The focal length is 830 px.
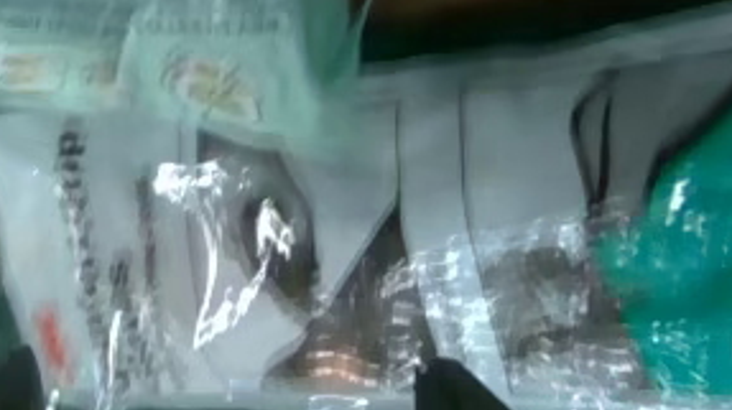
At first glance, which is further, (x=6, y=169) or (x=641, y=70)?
(x=6, y=169)

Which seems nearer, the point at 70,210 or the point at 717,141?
the point at 717,141

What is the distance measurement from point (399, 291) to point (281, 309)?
0.067 feet

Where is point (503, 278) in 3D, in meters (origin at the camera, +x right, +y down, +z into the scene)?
(0.018, 0.010, 0.123)

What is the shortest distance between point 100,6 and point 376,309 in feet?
0.204

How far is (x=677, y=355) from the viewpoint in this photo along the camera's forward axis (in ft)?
0.398

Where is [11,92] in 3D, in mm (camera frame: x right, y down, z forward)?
(-52, -16, 115)

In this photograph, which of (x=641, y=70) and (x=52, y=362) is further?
(x=52, y=362)

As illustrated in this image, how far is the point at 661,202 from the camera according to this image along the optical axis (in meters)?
0.111

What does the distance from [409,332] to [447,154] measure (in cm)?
3.0

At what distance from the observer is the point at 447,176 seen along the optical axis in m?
0.118

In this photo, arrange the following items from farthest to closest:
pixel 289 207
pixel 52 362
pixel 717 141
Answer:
pixel 52 362 > pixel 289 207 > pixel 717 141

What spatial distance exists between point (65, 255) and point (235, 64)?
0.243ft

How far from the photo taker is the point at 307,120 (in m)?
0.095

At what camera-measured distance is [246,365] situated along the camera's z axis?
0.145 m

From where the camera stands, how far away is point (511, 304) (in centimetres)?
12.4

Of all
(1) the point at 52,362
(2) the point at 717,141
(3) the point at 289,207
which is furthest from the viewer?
(1) the point at 52,362

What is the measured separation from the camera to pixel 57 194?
0.472 feet

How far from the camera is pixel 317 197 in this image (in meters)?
0.126

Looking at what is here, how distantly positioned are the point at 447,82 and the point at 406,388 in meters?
0.050

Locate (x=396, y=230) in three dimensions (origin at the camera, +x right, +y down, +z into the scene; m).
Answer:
(0.004, 0.003, 0.123)

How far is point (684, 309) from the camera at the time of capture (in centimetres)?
11.7

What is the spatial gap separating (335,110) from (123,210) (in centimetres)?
6.0
